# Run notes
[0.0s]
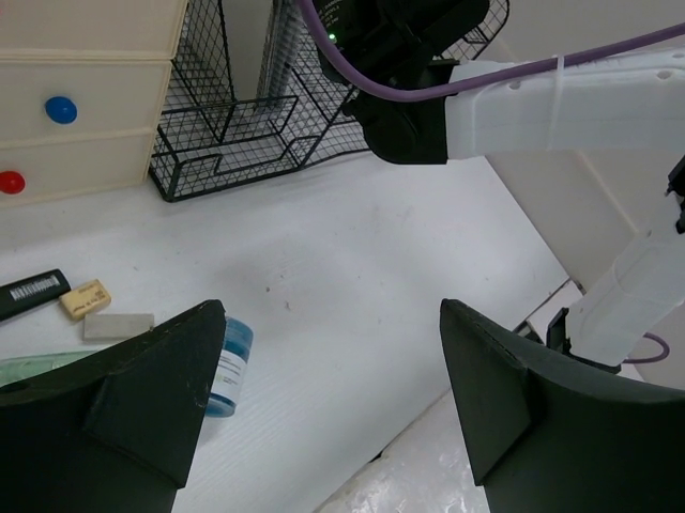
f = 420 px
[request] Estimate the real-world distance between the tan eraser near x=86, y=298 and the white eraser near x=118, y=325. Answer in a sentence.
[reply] Taking depth into account, the tan eraser near x=86, y=298 and the white eraser near x=118, y=325 are 34 mm apart.
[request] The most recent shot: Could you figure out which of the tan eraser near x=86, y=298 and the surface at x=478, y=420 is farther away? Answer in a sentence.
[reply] Between the tan eraser near x=86, y=298 and the surface at x=478, y=420, the greater distance from the camera belongs to the tan eraser near x=86, y=298.
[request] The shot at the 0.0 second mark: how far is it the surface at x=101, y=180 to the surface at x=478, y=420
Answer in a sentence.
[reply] A straight line from the surface at x=101, y=180 to the surface at x=478, y=420 would be 412 mm long.
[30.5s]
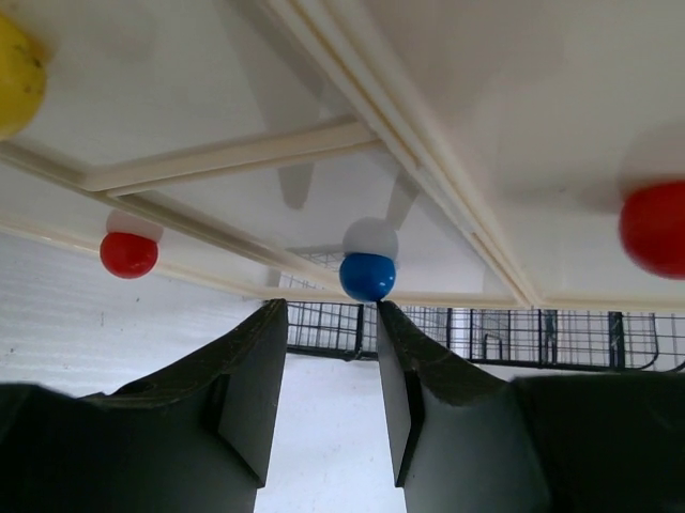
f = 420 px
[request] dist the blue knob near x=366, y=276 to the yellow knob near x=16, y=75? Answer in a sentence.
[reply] The estimated distance from the yellow knob near x=16, y=75 to the blue knob near x=366, y=276 is 101 mm.
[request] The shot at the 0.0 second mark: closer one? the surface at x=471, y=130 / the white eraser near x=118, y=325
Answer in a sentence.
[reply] Comparing the surface at x=471, y=130 with the white eraser near x=118, y=325, the nearer to the camera is the surface at x=471, y=130.
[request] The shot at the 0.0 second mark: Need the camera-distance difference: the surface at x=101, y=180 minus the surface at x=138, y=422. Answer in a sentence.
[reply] The depth of the surface at x=101, y=180 minus the depth of the surface at x=138, y=422 comes out to 307 mm.
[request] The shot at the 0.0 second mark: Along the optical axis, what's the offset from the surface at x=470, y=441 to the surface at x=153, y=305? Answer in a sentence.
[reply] Along the optical axis, the surface at x=153, y=305 lies beyond the surface at x=470, y=441 by 273 mm.
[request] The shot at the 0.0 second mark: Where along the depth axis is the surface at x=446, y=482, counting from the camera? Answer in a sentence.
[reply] The scene depth at the surface at x=446, y=482 is 453 mm.
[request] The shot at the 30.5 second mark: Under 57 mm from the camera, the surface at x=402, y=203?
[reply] No.
